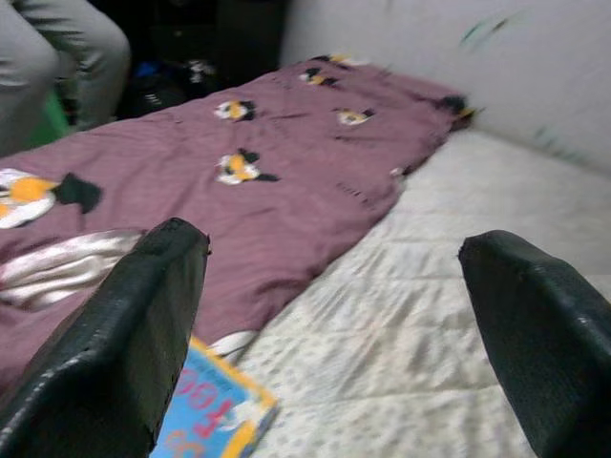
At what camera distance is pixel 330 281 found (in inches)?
22.94

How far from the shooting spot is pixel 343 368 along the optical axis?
0.465 metres

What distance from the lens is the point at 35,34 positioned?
937 millimetres

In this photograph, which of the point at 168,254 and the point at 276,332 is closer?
the point at 168,254

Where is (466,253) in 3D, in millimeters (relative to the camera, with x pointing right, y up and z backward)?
(43, -7, -104)

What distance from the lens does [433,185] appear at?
0.882 m

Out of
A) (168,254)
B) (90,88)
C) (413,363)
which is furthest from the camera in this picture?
(90,88)

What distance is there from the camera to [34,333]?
35.4cm

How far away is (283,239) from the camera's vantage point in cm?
60.5

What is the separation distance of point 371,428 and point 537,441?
1.258 feet

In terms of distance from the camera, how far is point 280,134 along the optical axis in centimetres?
92.4

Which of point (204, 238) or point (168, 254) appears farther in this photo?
point (204, 238)

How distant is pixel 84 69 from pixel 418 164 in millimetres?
933

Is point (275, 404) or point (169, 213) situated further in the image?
point (169, 213)

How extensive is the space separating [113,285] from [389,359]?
470 millimetres

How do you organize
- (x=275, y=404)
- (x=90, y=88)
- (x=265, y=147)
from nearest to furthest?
(x=275, y=404), (x=265, y=147), (x=90, y=88)

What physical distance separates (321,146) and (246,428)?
65.2 cm

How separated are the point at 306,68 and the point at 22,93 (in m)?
0.800

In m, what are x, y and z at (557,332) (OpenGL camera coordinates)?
(0.042, -0.018, -0.065)

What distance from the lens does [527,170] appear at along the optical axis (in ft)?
3.398

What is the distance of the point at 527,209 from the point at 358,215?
1.419 feet

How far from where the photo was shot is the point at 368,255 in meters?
0.646

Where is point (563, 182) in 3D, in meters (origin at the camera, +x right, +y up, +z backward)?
(0.673, 0.113, -1.010)
